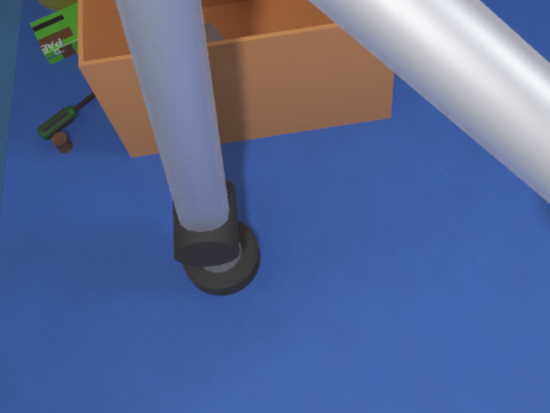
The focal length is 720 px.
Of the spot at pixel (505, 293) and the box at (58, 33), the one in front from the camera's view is the spot at pixel (505, 293).
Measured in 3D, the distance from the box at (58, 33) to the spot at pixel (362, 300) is 62.6 cm.
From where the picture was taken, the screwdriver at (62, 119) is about 107.4 cm away.
